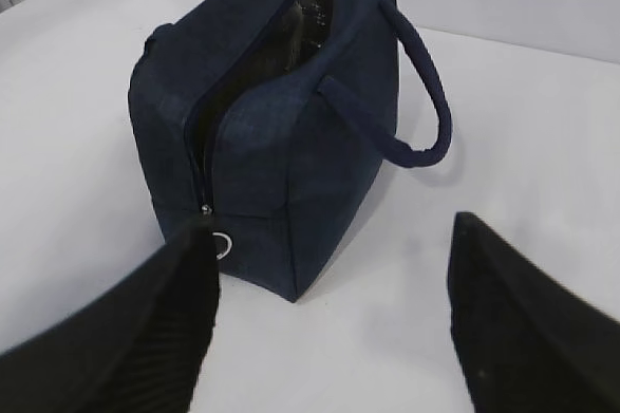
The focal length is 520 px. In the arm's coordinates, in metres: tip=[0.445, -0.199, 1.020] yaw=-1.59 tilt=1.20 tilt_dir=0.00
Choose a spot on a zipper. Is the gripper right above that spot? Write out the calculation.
Zipper: at (205, 151)
Going straight down, the gripper lands: below the picture
Offset right in the picture ≈ -0.080 m
Offset up in the picture ≈ 0.155 m
Picture right, in the arm's axes = (cos(yaw), sin(yaw)) = (cos(-1.59), sin(-1.59)) = (-0.019, -1.000)
Picture up, in the arm's axes = (-sin(yaw), cos(yaw)) = (1.000, -0.019)
Move = offset right * picture right + offset up * picture up = -0.080 * (-0.019, -1.000) + 0.155 * (1.000, -0.019) = (0.157, 0.077) m
New position = tip + move = (0.445, -0.199) + (0.157, 0.077) = (0.602, -0.122) m
Length of the move = sqrt(0.157^2 + 0.077^2) = 0.175 m
Lined up (within 0.02 m)? 0.175 >= 0.02, so no
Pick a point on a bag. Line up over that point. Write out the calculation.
Bag: at (264, 95)
Going straight down, the gripper lands: below the picture
Offset right in the picture ≈ -0.040 m
Offset up in the picture ≈ 0.171 m
Picture right, in the arm's axes = (cos(yaw), sin(yaw)) = (cos(-1.59), sin(-1.59)) = (-0.019, -1.000)
Picture up, in the arm's axes = (-sin(yaw), cos(yaw)) = (1.000, -0.019)
Move = offset right * picture right + offset up * picture up = -0.040 * (-0.019, -1.000) + 0.171 * (1.000, -0.019) = (0.172, 0.037) m
New position = tip + move = (0.445, -0.199) + (0.172, 0.037) = (0.617, -0.162) m
Length of the move = sqrt(0.172^2 + 0.037^2) = 0.176 m
Lined up already (within 0.02 m)? 0.176 >= 0.02, so no
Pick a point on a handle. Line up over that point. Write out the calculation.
Handle: at (341, 98)
Going straight down, the gripper lands: below the picture
Offset right in the picture ≈ 0.006 m
Offset up in the picture ≈ 0.170 m
Picture right, in the arm's axes = (cos(yaw), sin(yaw)) = (cos(-1.59), sin(-1.59)) = (-0.019, -1.000)
Picture up, in the arm's axes = (-sin(yaw), cos(yaw)) = (1.000, -0.019)
Move = offset right * picture right + offset up * picture up = 0.006 * (-0.019, -1.000) + 0.170 * (1.000, -0.019) = (0.170, -0.009) m
New position = tip + move = (0.445, -0.199) + (0.170, -0.009) = (0.615, -0.208) m
Length of the move = sqrt(0.170^2 + (-0.009)^2) = 0.170 m
Lined up already (within 0.02 m)? 0.170 >= 0.02, so no
